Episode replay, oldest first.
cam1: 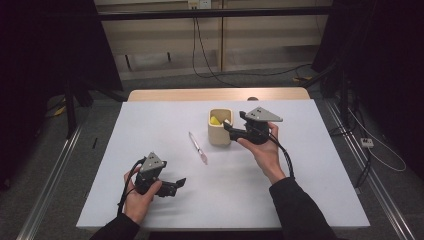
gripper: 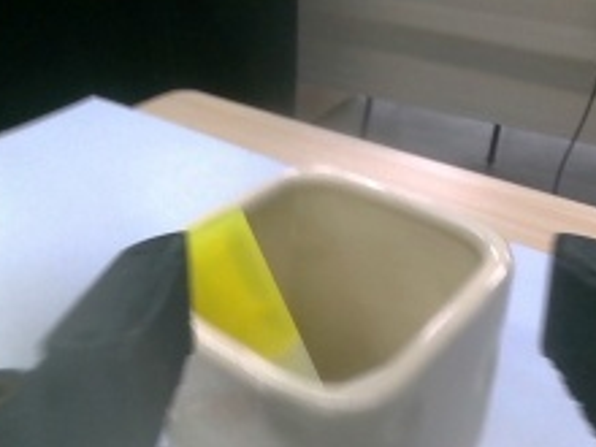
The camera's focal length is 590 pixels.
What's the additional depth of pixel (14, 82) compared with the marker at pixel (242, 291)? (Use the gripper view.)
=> 0.615m
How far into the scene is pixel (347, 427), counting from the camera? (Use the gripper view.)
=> 0.113m
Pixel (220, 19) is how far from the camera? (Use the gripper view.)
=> 1.049m
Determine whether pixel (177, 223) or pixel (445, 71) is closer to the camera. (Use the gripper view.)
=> Pixel (177, 223)
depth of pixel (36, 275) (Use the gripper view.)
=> 0.328m
